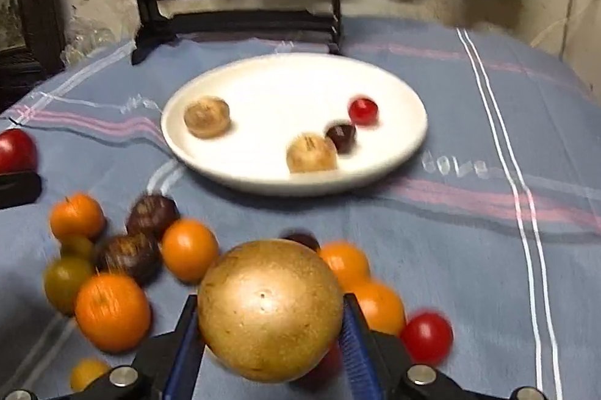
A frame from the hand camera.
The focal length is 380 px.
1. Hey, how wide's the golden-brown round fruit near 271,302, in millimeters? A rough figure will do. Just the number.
42
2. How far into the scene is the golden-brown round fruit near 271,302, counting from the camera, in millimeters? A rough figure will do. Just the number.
100
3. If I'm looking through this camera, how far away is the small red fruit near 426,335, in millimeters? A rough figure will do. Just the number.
177
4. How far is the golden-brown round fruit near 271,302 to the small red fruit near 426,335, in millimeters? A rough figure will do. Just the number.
119
